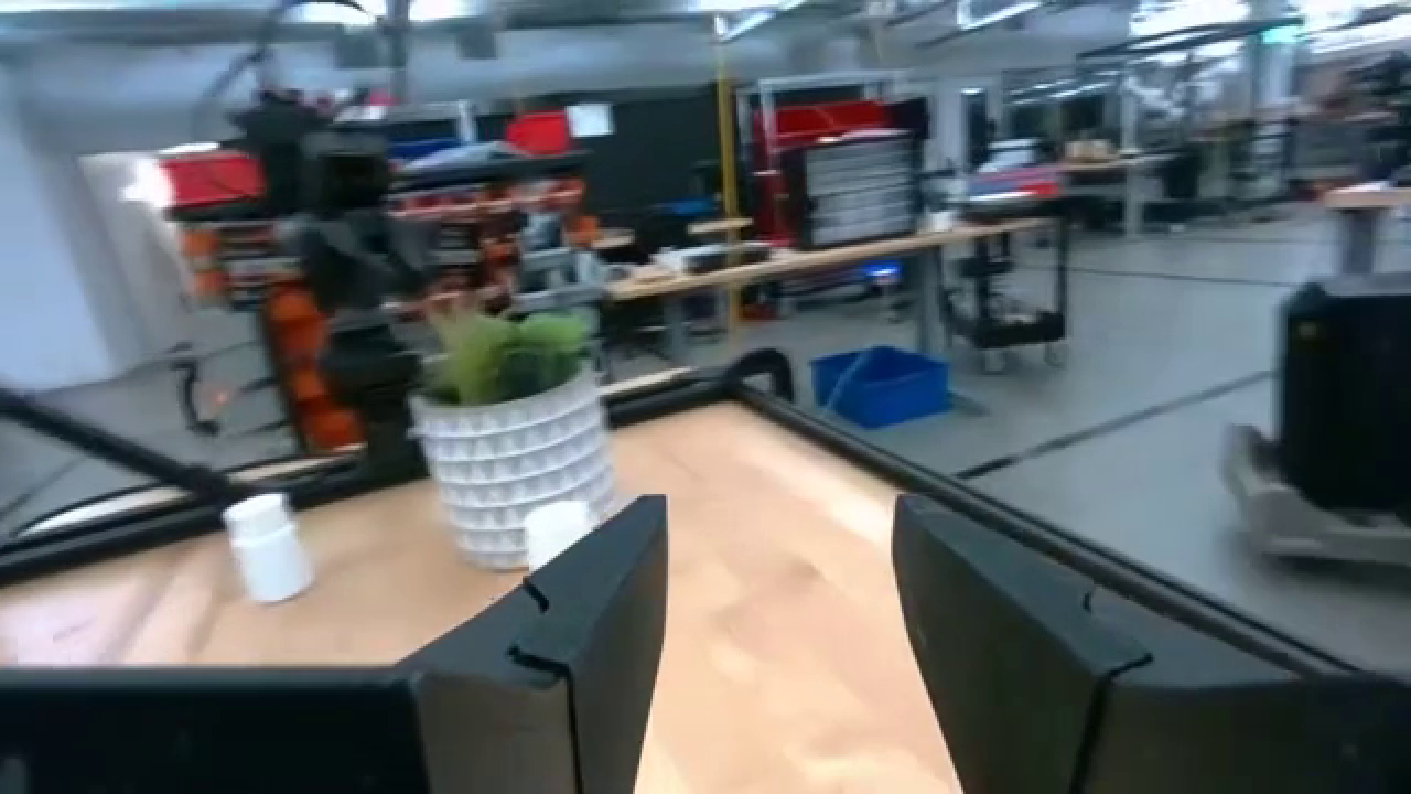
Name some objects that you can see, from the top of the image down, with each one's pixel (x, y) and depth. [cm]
- wooden workbench: [785, 263]; 247.4 cm
- black rolling cart: [979, 307]; 315.9 cm
- green plant: [488, 360]; 48.4 cm
- blue plastic bin: [887, 387]; 278.7 cm
- black box: [1343, 420]; 152.1 cm
- white textured plant pot: [492, 466]; 47.7 cm
- small white bottle: [272, 563]; 50.1 cm
- wooden workbench: [788, 664]; 37.0 cm

